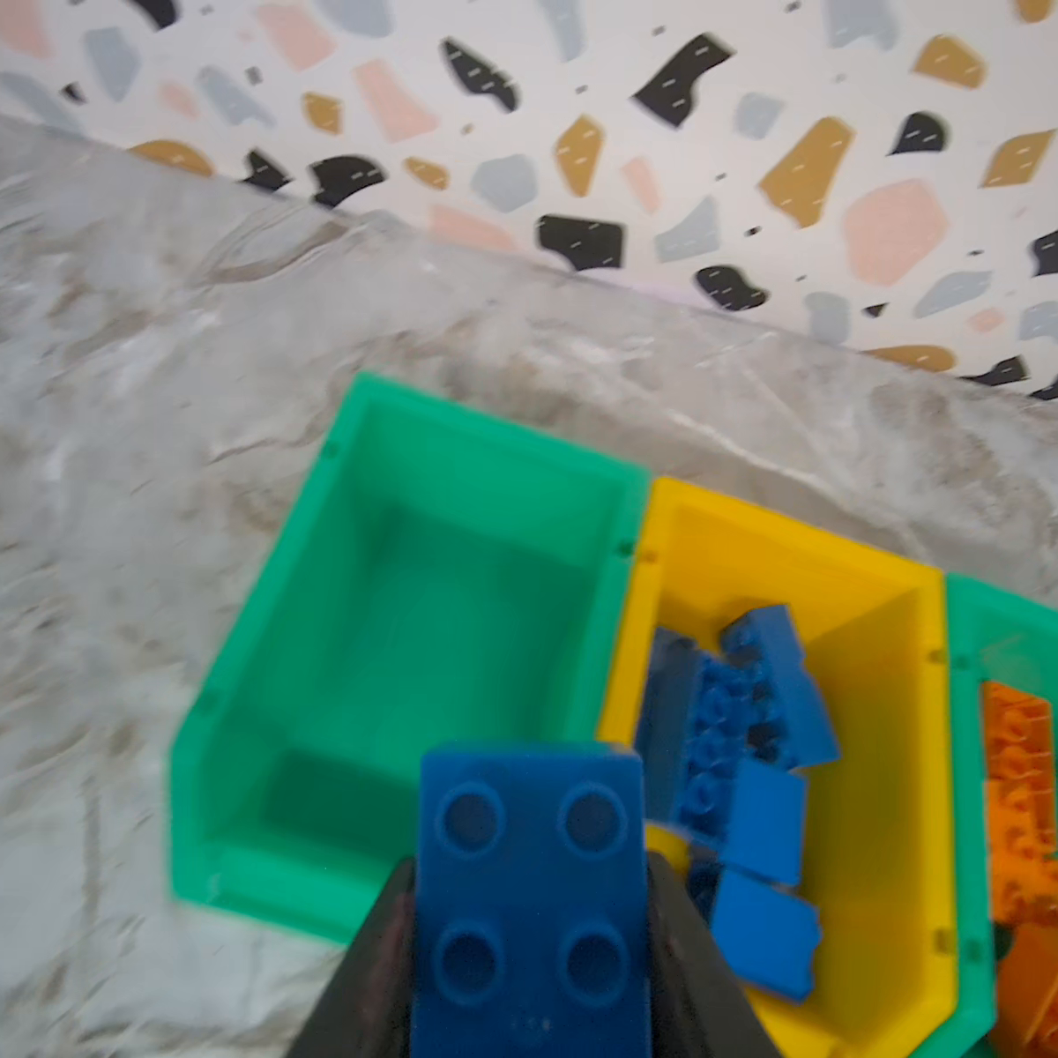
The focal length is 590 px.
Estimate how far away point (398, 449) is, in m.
0.25
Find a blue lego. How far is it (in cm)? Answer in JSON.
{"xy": [531, 843], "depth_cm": 8.1}
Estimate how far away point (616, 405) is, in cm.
33.5
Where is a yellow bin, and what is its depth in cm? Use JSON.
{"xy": [725, 556], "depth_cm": 24.9}
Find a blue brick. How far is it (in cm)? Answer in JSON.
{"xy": [765, 802], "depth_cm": 23.3}
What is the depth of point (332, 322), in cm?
32.9
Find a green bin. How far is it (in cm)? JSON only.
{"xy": [430, 614], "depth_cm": 27.6}
